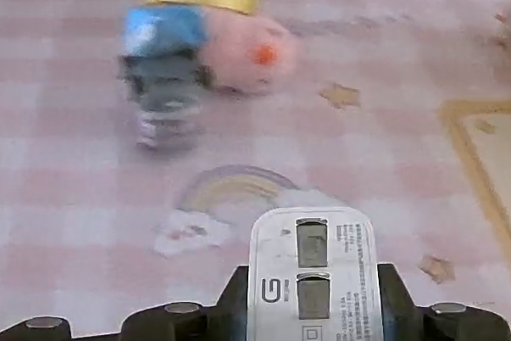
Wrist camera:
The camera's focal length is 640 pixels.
Is it correct to say that the pink plush chick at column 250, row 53 sits farther from the camera than the white charger? -> yes
If a flash went off at the camera, which object would its light reach first, the pink plush chick or the white charger? -> the white charger
